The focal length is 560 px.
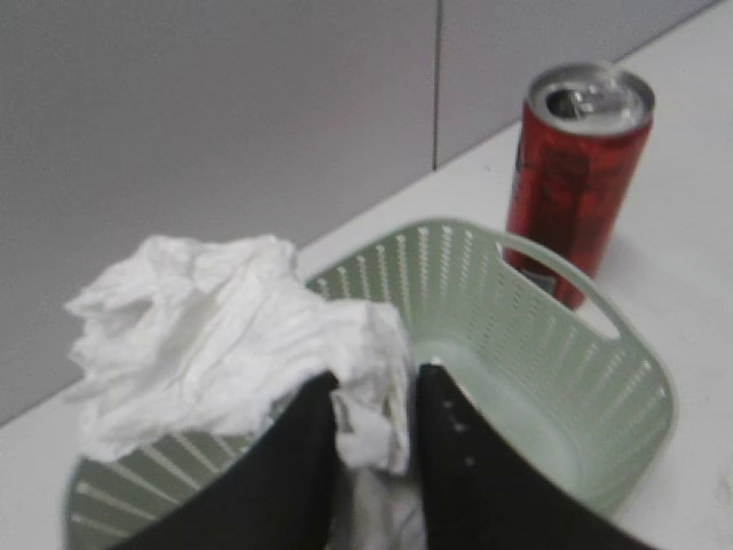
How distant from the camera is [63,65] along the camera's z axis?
10.49 inches

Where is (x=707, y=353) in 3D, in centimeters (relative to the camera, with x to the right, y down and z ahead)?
(21.3, 6.1, 35.6)

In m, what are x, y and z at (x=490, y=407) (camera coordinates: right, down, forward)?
(0.072, 0.088, 0.330)

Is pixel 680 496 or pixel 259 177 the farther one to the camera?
pixel 259 177

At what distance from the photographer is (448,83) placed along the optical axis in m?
0.45

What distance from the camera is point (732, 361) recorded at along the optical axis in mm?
351

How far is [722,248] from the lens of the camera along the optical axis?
1.356 ft

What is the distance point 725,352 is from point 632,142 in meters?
0.18

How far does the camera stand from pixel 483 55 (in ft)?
1.48

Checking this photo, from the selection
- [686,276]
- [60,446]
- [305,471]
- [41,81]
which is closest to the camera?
[305,471]

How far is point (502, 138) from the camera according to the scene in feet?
1.72

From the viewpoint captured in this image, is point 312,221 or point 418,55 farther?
point 312,221

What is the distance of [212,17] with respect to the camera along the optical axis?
0.30 metres

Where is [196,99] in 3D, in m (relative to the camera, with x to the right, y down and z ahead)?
(-0.096, -0.089, 0.319)

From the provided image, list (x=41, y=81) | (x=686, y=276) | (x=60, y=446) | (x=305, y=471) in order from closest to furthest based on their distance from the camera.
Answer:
(x=305, y=471) → (x=41, y=81) → (x=60, y=446) → (x=686, y=276)

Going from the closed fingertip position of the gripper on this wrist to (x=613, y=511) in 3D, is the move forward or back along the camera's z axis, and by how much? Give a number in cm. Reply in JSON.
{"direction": "forward", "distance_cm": 11.8}

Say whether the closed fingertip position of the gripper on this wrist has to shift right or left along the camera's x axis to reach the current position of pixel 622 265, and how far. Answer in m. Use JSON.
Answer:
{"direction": "right", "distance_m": 0.183}

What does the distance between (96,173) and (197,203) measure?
67 millimetres

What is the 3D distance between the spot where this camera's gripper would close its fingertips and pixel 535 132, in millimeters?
193

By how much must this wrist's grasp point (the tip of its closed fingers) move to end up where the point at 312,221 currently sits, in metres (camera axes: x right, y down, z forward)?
(-0.045, -0.059, 0.320)

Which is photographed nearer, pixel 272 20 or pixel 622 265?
pixel 272 20

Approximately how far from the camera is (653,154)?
487 millimetres

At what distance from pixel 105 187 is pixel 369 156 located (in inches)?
7.67

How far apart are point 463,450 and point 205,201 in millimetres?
312

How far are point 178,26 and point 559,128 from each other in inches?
7.69

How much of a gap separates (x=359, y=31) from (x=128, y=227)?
189 mm

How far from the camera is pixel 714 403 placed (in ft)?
1.09
